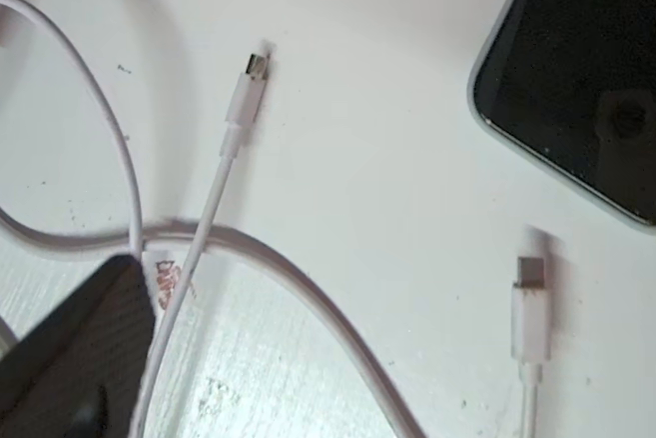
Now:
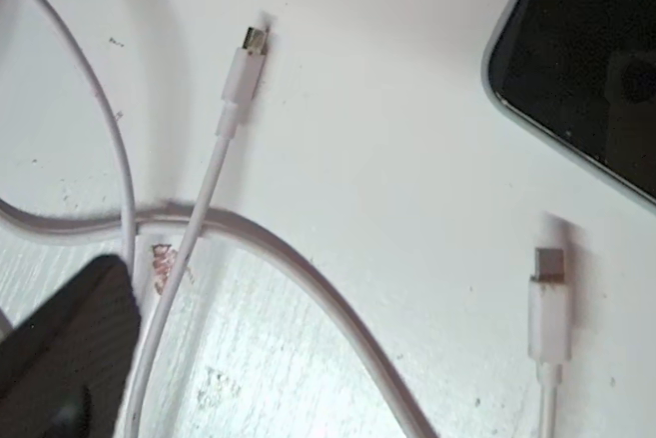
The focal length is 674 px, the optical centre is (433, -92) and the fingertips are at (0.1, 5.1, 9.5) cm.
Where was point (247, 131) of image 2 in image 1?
[249, 152]
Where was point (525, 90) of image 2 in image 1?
[510, 110]
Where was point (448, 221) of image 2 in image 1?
[437, 234]
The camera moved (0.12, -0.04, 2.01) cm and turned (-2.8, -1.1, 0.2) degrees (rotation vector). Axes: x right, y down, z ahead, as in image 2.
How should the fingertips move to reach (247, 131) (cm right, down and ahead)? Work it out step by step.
In image 1: (249, 152)
Lens distortion: small
Without the rotation = (249, 152) rotated by (2.8, 1.1, -0.2) degrees = (266, 115)
Disparity in x = 266 - 247 = 19 px
Pixels from centre = 266 - 433 = -167 px
Depth = (focal length · move right - pixels from centre · move ahead) / disparity = (674 · 0.12 - (-167) · 2.01) / 19 = (80.88 - (-335.67)) / 19 = 416.55 / 19 = 21.9 cm
Right of the camera ≈ -6.0 cm
Down from the camera ≈ 6.8 cm
From the fingertips = (right, down, depth) - fingertips = (-6.0, 6.8, 21.9) - (0.1, 5.1, 9.5) = (-6.1, 1.7, 12.4) cm
Between the fingers? no
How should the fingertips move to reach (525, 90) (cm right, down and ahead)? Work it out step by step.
In image 1: (510, 110)
Lens distortion: small, but non-square pixels can throw off triangulation
Depth ≈ 19.5 cm
Right of the camera ≈ 2.7 cm
Down from the camera ≈ 4.9 cm
From the fingertips = (right, down, depth) - fingertips = (2.7, 4.9, 19.5) - (0.1, 5.1, 9.5) = (2.6, -0.2, 10.0) cm
Between the fingers? no
